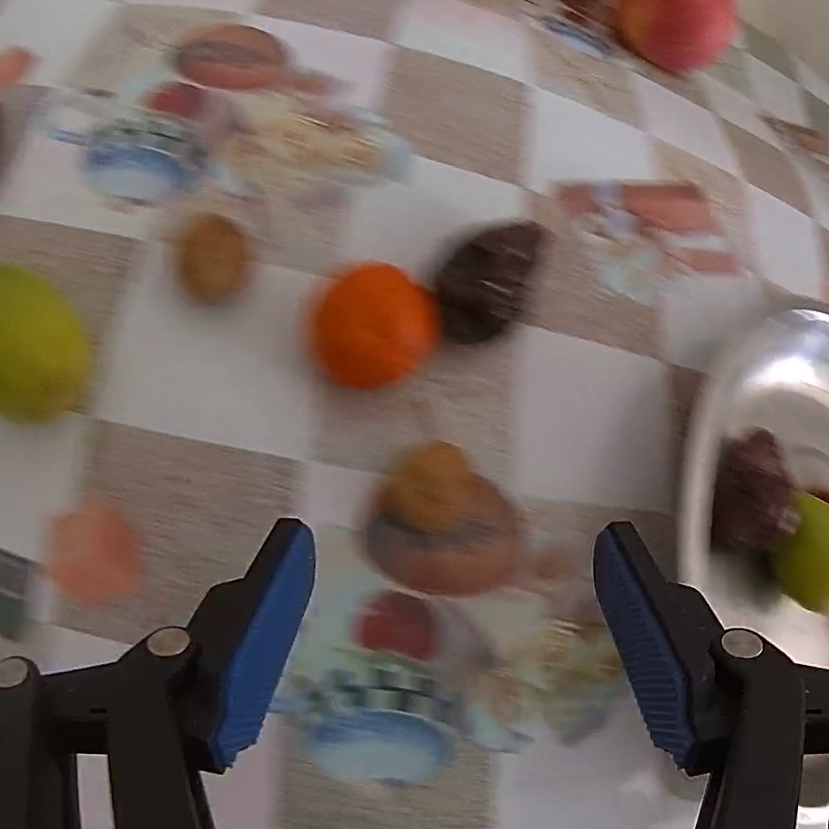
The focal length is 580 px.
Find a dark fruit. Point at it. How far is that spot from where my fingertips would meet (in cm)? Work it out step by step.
Where the fingertips would meet: at (447, 526), depth ≈ 13.1 cm
Dark fruit: at (491, 280), depth ≈ 16.7 cm
Ahead = object depth − fingertip depth = 16.7 − 13.1 = 3.6 cm
Right of the fingertips ≈ 1.3 cm
Down from the fingertips ≈ -6.3 cm
Distance = √(ahead² + right² + down²) = √(3.6² + 1.3² + (-6.3)²) = 7.4 cm
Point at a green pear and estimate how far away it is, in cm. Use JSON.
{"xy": [17, 341], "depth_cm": 11.5}
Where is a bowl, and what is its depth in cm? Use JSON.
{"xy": [767, 354], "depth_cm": 22.5}
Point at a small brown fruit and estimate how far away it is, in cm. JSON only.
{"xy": [214, 268], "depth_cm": 15.4}
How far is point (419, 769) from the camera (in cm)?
14.2
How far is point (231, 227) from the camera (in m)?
0.158
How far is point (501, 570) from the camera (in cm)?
17.4
